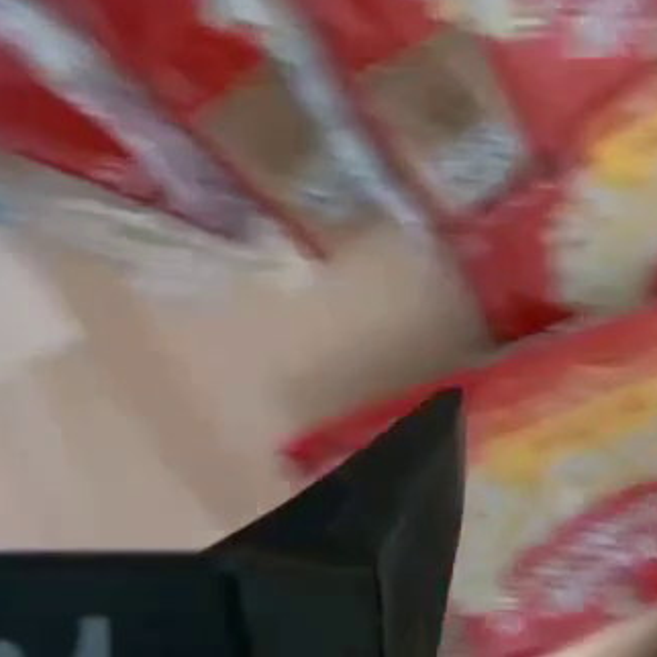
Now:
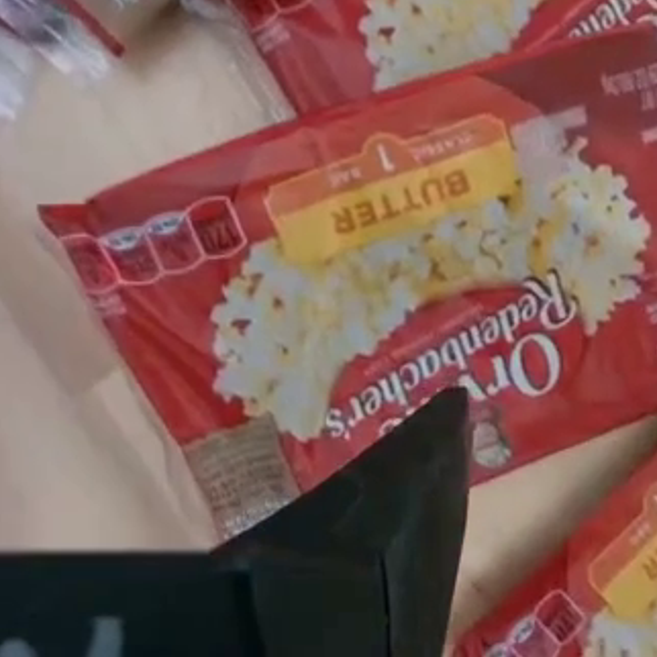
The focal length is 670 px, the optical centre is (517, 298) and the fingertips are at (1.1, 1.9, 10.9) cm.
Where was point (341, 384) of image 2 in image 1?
[514, 568]
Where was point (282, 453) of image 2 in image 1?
[457, 627]
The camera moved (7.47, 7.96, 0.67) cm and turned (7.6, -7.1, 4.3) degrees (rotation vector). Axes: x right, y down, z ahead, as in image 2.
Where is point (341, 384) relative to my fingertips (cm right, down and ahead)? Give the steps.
Match in image 1: (514, 568)
Lens distortion: small
With the camera's turn undone = (514, 568) rotated by (-7.6, 7.1, -4.3) degrees = (625, 677)
Shift in y = 677 - 384 = 293 px
Pixels from centre = 677 - 298 = 379 px
Depth = (focal length * move down - pixels from centre * move ahead) / shift = (670 * 7.96 - 379 * 0.67) / 293 = (5333.2 - 253.93) / 293 = 5079.27 / 293 = 17.3 cm
Right of the camera = (x - centre x) * depth / focal length = (341 - 517) * 17.3 / 670 = -4.5 cm
Down from the camera = (y - centre y) * depth / focal length = (384 - 298) * 17.3 / 670 = 2.2 cm
Offset = (right, down, depth) - fingertips = (-4.5, 2.2, 17.3) - (1.1, 1.9, 10.9) = (-5.6, 0.3, 6.4) cm
Would the fingertips close on that exact spot? no
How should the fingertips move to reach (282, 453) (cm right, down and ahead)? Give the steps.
Match in image 1: (457, 627)
Lens distortion: small
With the camera's turn undone = (457, 627) rotated by (-7.6, 7.1, -4.3) degrees = (569, 746)
Shift in y = 746 - 453 = 293 px
Pixels from centre = 746 - 298 = 448 px
Depth = (focal length * move down - pixels from centre * move ahead) / shift = (670 * 7.96 - 448 * 0.67) / 293 = (5333.2 - 300.16) / 293 = 5033.04 / 293 = 17.2 cm
Right of the camera = (x - centre x) * depth / focal length = (282 - 517) * 17.2 / 670 = -6.0 cm
Down from the camera = (y - centre y) * depth / focal length = (453 - 298) * 17.2 / 670 = 4.0 cm
Offset = (right, down, depth) - fingertips = (-6.0, 4.0, 17.2) - (1.1, 1.9, 10.9) = (-7.1, 2.1, 6.3) cm
Would the fingertips close on that exact spot? no
